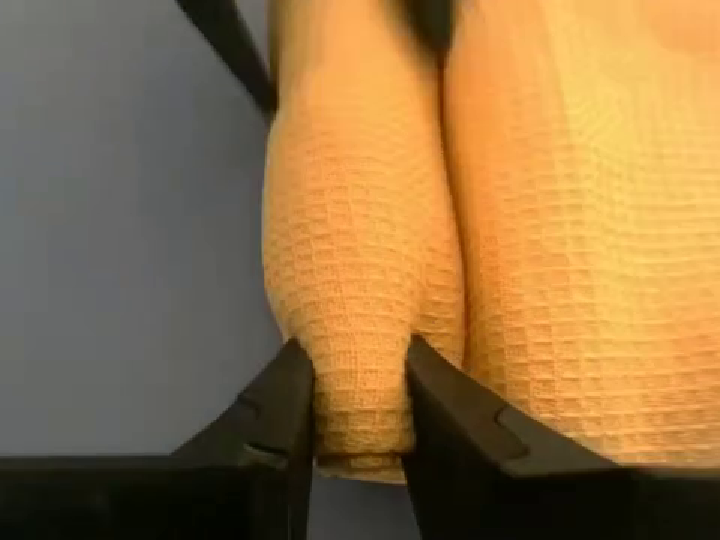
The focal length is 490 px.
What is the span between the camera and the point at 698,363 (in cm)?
10.8

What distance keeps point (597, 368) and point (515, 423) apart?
0.043m

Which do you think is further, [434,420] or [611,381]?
[611,381]

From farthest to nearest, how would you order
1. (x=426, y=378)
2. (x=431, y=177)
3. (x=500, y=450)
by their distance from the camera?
1. (x=431, y=177)
2. (x=426, y=378)
3. (x=500, y=450)

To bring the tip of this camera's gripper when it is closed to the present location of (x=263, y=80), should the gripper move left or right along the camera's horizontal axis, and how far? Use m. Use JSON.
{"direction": "left", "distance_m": 0.025}

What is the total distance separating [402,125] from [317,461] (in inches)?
2.98

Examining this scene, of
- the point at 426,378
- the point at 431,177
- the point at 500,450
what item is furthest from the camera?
the point at 431,177

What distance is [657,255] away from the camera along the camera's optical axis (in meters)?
0.117

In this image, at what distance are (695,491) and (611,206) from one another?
0.091 metres

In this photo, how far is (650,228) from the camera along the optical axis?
0.119 metres

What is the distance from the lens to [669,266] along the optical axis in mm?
116

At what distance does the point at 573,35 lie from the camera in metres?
0.129

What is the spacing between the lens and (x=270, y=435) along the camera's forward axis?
0.202ft

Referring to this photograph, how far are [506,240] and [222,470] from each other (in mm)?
93

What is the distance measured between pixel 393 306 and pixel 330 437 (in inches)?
1.07

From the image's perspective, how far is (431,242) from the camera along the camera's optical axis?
10.8cm

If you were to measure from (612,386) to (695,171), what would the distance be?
0.061 meters

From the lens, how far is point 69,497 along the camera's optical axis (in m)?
0.033

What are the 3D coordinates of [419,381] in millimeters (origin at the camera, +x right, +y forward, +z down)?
(10, 86, 19)

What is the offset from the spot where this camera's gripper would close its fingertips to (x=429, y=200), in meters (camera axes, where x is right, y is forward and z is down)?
(0.016, 0.002, -0.035)

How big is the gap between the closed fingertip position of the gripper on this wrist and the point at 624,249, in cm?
6.4

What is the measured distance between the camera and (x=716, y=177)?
12.6 centimetres

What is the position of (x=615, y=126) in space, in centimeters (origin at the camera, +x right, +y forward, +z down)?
(6.2, 12.5, -3.5)

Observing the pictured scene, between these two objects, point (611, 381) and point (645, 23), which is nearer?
point (611, 381)

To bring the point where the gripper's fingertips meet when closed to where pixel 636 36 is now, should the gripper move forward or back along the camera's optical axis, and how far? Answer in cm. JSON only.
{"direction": "forward", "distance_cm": 2.6}

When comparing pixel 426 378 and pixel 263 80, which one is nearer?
pixel 426 378

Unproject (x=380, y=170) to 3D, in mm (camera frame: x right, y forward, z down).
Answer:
(4, 105, -21)
